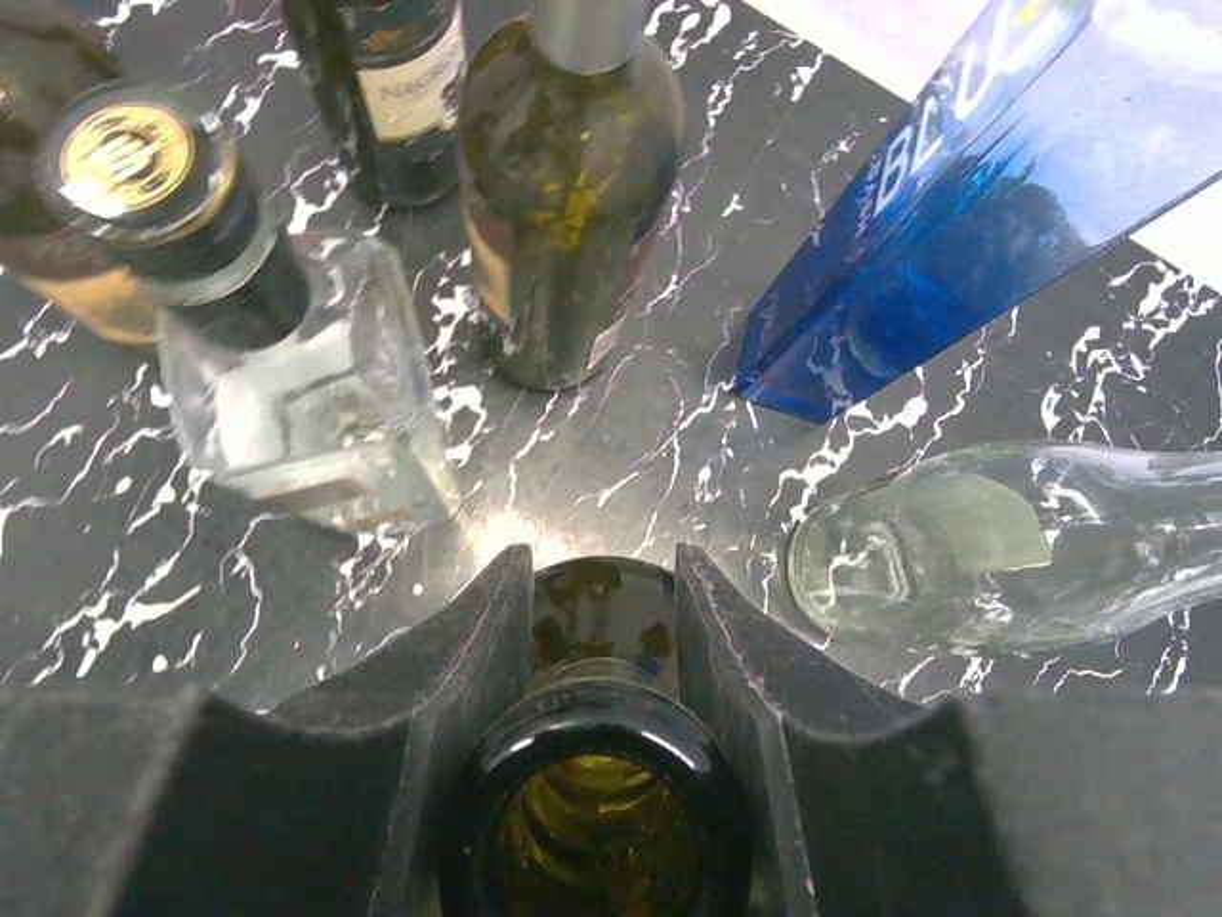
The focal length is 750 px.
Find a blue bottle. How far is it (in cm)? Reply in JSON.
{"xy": [1066, 123], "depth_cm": 18.3}
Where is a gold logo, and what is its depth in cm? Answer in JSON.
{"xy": [134, 151], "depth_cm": 11.8}
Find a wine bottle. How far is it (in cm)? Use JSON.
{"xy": [384, 62], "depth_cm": 30.2}
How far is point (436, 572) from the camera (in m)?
0.382
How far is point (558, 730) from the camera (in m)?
0.089
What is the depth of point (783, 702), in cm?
7.6
